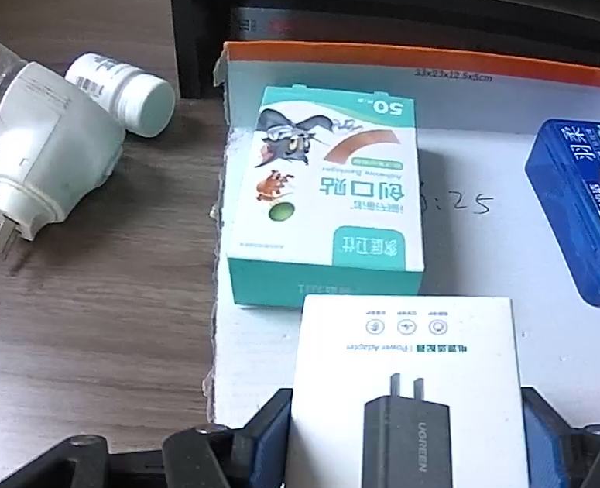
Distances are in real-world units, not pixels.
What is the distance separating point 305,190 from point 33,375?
129mm

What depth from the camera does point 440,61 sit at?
0.264 meters

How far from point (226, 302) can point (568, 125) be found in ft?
0.575

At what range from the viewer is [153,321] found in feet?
0.729

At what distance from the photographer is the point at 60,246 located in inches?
9.63

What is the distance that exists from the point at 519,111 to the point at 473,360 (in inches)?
7.47

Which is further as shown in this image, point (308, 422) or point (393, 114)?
point (393, 114)

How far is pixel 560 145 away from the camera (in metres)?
0.241

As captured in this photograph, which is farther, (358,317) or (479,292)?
(479,292)

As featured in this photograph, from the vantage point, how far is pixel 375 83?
0.271 meters

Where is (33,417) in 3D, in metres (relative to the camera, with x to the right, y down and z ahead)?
(-0.103, 0.063, 0.195)

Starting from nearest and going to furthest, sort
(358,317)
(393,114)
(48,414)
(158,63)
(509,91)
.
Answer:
(358,317), (48,414), (393,114), (509,91), (158,63)

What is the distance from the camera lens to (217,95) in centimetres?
31.1

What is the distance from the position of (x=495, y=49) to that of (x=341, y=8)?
0.084m

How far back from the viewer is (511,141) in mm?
288

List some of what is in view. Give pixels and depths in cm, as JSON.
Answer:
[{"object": "teal plaster box", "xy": [329, 190], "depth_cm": 21.9}, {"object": "small white bottle", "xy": [124, 97], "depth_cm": 26.8}, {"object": "white plug adapter", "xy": [54, 146], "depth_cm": 22.6}]

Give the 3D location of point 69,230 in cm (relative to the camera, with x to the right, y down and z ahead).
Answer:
(-10.7, -0.7, 25.1)

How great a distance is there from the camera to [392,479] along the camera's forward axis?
0.388 feet
